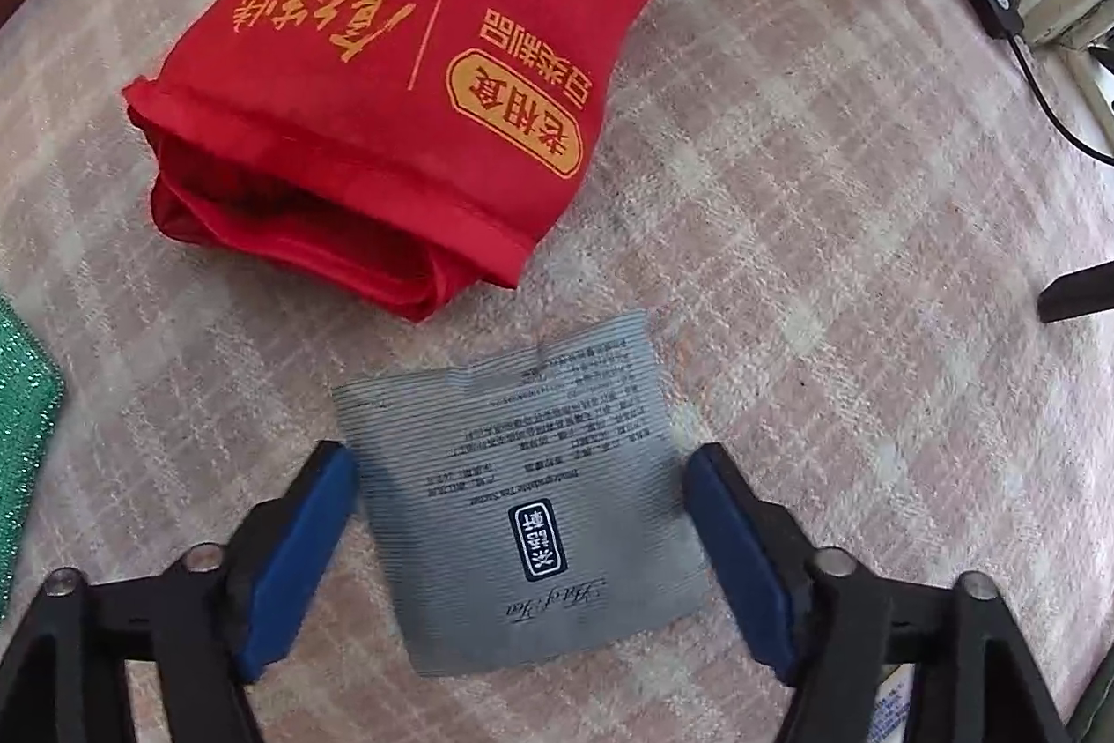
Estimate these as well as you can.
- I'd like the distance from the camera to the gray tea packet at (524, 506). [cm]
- 11.3 centimeters
